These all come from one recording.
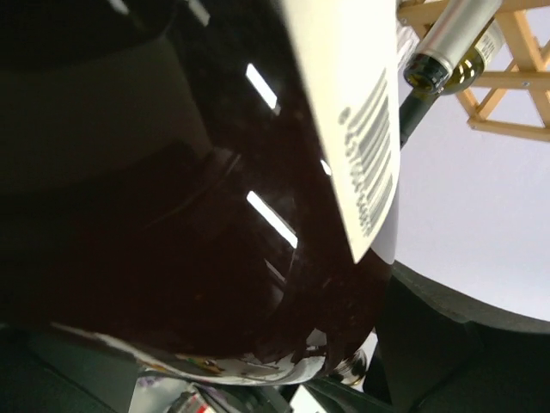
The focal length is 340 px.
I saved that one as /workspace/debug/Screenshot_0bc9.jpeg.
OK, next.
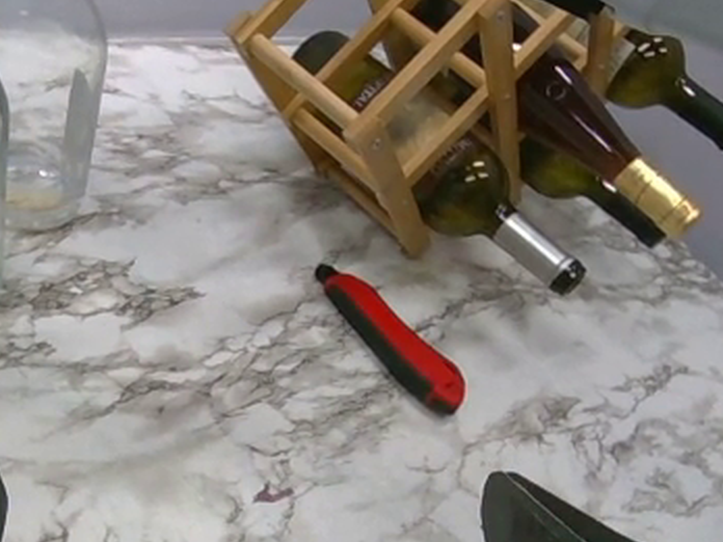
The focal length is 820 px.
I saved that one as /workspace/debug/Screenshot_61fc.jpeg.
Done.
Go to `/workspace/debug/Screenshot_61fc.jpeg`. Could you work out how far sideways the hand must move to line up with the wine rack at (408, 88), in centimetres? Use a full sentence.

The sideways correction needed to align the end effector with the wine rack at (408, 88) is 8.5cm right.

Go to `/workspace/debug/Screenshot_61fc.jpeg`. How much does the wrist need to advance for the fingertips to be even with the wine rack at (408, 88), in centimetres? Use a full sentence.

Looking down the gripper's axis, the fingertips are behind the wine rack at (408, 88) by 37.0cm.

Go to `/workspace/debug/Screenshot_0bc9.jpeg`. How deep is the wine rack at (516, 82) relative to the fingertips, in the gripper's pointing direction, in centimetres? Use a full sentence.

The fingertips would come level with the wine rack at (516, 82) after a forward move of 24.9cm.

